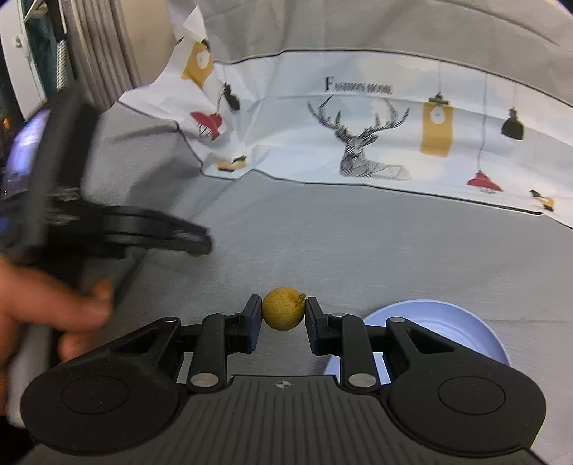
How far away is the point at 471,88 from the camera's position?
0.345m

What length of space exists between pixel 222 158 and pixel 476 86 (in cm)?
51.8

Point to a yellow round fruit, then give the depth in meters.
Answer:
(283, 313), 0.128 meters

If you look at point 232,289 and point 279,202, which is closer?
point 232,289

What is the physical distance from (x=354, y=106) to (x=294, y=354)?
0.437 m

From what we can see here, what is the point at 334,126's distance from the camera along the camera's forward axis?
0.478m

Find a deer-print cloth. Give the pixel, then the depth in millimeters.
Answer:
(358, 143), 464 millimeters

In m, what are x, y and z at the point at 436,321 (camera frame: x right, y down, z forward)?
(0.156, 0.083, 0.234)

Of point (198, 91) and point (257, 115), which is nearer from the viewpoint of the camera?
point (198, 91)

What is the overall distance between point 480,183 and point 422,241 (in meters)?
0.212

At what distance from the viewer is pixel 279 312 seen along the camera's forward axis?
128 millimetres

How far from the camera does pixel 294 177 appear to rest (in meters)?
0.437

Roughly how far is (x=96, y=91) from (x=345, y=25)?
2.356ft

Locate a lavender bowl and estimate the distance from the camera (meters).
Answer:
(448, 318), 0.229 meters

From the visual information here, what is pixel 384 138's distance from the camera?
44.9 centimetres

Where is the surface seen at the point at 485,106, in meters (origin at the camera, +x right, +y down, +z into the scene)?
(0.379, -0.252, 0.350)

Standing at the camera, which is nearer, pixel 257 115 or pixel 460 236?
pixel 460 236

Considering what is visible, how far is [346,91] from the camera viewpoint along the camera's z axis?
0.436 m

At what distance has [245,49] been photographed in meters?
0.426

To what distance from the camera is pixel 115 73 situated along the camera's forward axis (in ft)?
2.058
